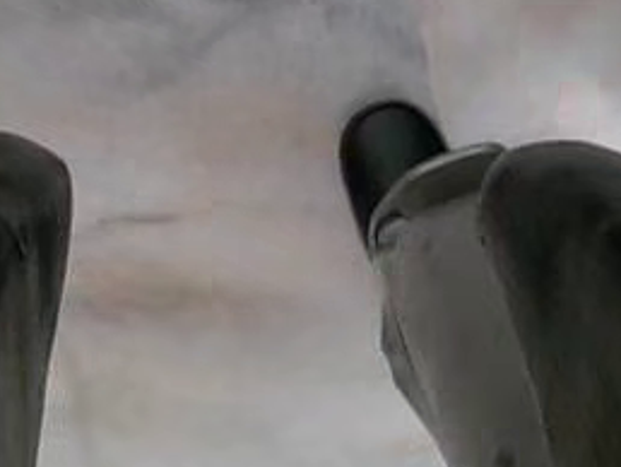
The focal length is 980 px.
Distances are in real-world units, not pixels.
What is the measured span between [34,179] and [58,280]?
0.48 inches

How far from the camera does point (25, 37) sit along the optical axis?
0.595 meters

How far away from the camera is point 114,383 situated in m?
0.654

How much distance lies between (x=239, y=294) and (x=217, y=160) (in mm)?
89

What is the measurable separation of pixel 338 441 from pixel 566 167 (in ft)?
1.955

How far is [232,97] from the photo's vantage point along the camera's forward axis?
0.613 m

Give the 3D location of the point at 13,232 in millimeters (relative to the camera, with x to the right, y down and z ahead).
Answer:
(-22, 0, 74)

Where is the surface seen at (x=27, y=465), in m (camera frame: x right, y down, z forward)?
(-0.025, 0.020, 0.086)

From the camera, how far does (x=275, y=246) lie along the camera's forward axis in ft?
2.095

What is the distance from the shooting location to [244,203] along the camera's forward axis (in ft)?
2.067

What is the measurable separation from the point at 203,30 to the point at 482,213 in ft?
1.694

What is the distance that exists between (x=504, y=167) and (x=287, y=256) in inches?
21.10

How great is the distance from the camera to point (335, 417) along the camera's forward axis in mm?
668

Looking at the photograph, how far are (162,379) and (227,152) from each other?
156 mm

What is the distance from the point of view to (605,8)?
24.11 inches

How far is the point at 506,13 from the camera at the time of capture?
61.0 cm

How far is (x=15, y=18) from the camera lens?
0.591 metres

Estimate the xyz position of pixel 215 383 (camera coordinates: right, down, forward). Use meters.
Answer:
(-0.063, 0.097, 0.658)
